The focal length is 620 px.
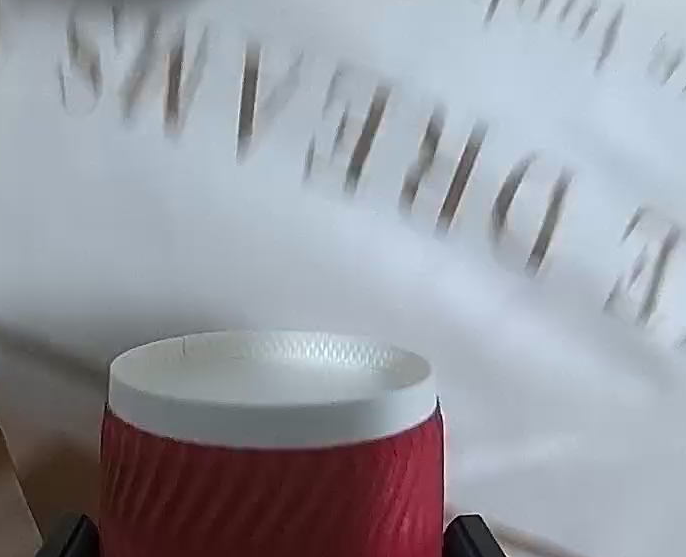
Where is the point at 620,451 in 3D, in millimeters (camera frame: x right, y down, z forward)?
(76, 44, 149)

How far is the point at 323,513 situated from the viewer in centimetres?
8.5

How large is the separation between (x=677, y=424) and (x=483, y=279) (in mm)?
70

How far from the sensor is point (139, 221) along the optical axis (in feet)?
0.483

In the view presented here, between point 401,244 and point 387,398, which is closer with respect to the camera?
point 387,398

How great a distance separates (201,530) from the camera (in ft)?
0.274

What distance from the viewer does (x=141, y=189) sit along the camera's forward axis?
0.147 m

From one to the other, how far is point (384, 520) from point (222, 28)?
4.78 inches

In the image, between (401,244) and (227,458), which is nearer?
(227,458)

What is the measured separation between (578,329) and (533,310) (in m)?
0.013

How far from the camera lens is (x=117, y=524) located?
9.1cm

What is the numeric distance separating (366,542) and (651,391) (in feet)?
0.332

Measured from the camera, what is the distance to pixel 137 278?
0.148 meters

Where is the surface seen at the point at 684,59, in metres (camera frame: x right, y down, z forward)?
(0.097, -0.064, 0.146)

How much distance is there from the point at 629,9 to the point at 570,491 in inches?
5.19

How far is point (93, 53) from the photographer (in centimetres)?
14.6

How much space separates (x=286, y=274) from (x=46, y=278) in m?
0.064

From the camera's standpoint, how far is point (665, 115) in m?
0.147

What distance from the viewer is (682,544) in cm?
15.0

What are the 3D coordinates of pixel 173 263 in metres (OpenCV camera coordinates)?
(-0.041, -0.004, 0.148)
